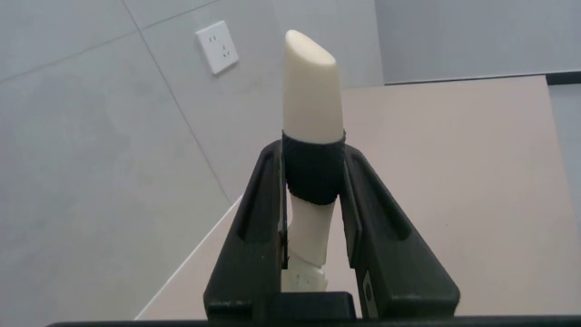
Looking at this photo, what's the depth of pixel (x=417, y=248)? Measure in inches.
2.8

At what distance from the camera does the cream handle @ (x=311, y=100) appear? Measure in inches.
3.5

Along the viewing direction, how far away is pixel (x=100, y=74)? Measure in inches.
16.0

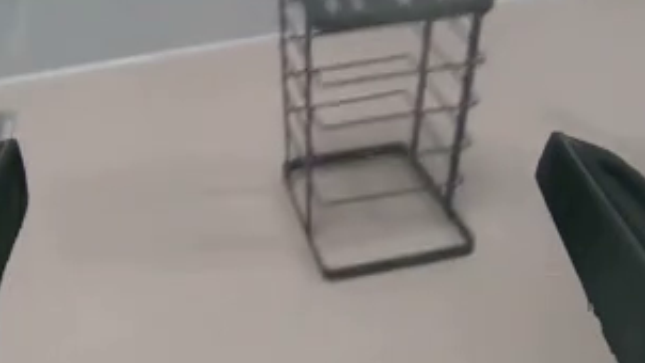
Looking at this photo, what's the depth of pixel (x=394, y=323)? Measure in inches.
17.6

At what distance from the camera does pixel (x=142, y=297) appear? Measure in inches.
18.2

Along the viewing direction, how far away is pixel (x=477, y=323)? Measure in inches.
17.6

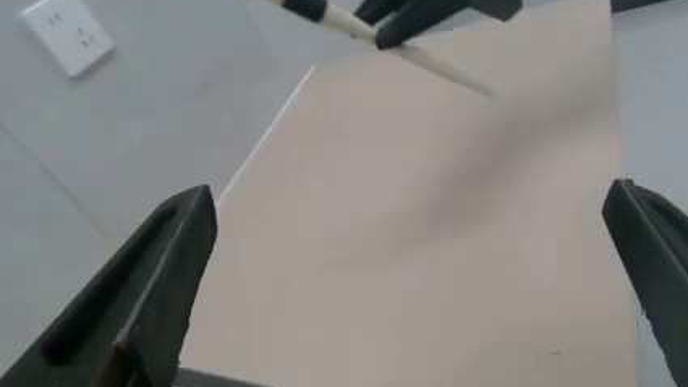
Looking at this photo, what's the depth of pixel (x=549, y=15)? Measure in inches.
34.5

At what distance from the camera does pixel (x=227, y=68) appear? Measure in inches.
36.0

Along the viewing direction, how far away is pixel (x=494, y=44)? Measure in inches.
34.5

